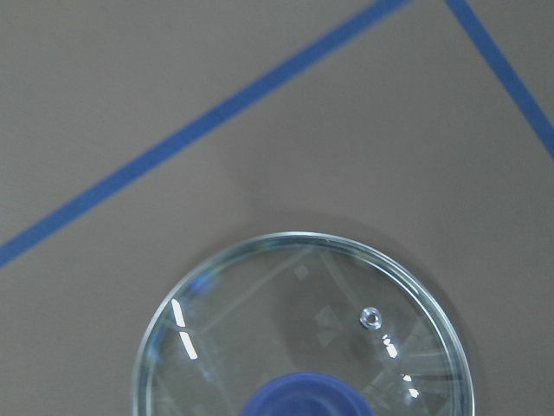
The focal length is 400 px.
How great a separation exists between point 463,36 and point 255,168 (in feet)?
0.453

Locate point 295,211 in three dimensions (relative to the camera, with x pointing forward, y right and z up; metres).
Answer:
(0.221, 0.010, -0.001)

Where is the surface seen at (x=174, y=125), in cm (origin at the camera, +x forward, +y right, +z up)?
(22.3, -5.7, 4.7)

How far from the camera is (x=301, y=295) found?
0.214 m

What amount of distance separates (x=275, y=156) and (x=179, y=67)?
7.4cm

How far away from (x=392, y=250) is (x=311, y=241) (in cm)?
4.5

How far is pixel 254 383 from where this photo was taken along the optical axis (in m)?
0.211

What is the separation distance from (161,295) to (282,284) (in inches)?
2.63

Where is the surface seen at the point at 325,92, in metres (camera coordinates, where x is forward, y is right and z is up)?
(0.224, 0.027, 0.065)

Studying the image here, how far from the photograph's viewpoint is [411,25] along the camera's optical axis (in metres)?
0.225

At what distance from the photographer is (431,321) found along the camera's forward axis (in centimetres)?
21.6

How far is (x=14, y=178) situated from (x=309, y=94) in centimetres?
17.0

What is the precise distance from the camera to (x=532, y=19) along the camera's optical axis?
225mm

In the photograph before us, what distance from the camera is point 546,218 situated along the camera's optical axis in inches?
8.67

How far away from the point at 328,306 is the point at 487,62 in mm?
162

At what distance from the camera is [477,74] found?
224mm

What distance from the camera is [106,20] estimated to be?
225 mm

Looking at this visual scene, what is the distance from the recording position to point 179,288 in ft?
0.703
